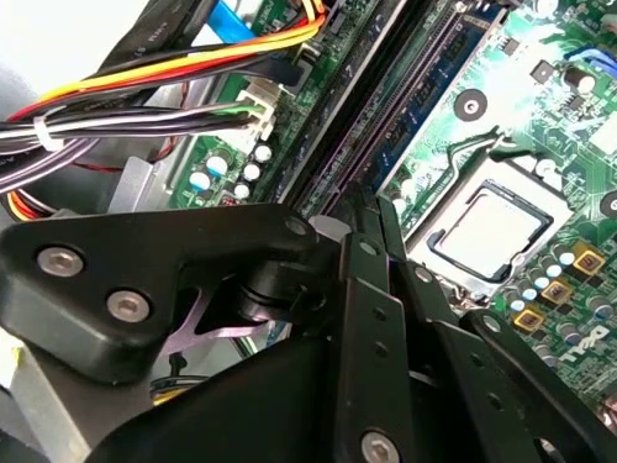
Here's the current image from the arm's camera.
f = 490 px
Depth to the point at (428, 236), please. 0.199 metres
Judging from the image, how far is the point at (381, 110) from the point at (468, 89)? 0.031 metres
Does the point at (381, 110) lie beyond 0.4 metres of the camera? (Y/N) N
